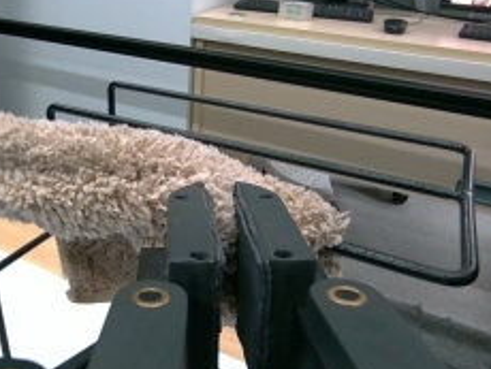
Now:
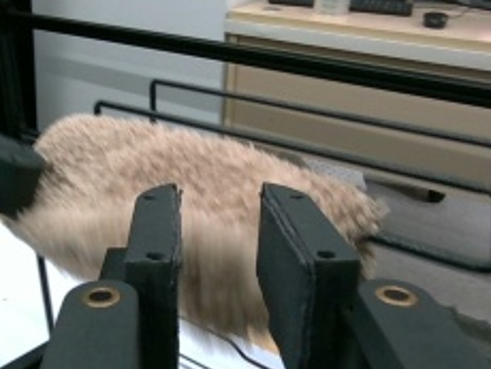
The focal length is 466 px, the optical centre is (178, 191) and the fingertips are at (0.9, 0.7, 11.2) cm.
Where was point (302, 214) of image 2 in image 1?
[267, 213]
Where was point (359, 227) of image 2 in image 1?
[322, 235]
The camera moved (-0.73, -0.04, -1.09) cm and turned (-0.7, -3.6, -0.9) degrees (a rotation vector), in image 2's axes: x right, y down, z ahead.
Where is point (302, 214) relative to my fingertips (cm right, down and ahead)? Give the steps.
Same point in image 1: (267, 213)
Lens distortion: small
Without the rotation = (267, 213) rotated by (0.7, 3.6, 0.9) degrees = (297, 209)
Parallax in x = 297 − 302 = -5 px, too small to triangulate
Depth ≈ 8.8 cm
Right of the camera = (x − centre x) × depth ÷ focal length = (302 − 178) × 8.8 ÷ 466 = 2.3 cm
Down from the camera = (y − centre y) × depth ÷ focal length = (214 − 191) × 8.8 ÷ 466 = 0.4 cm
From the fingertips = (right, down, depth) − fingertips = (2.3, 0.4, 8.8) − (0.9, 0.7, 11.2) = (1.4, -0.3, -2.4) cm
Between the fingers? yes
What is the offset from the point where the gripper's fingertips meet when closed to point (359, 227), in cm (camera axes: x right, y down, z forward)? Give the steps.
Same point in image 1: (322, 235)
Lens distortion: small, but the point shifts too little to triangulate reliably
Depth ≈ 11.9 cm
Right of the camera = (x − centre x) × depth ÷ focal length = (359 − 178) × 11.9 ÷ 466 = 4.6 cm
Down from the camera = (y − centre y) × depth ÷ focal length = (227 − 191) × 11.9 ÷ 466 = 0.9 cm
From the fingertips = (right, down, depth) − fingertips = (4.6, 0.9, 11.9) − (0.9, 0.7, 11.2) = (3.7, 0.2, 0.7) cm
Between the fingers? maybe
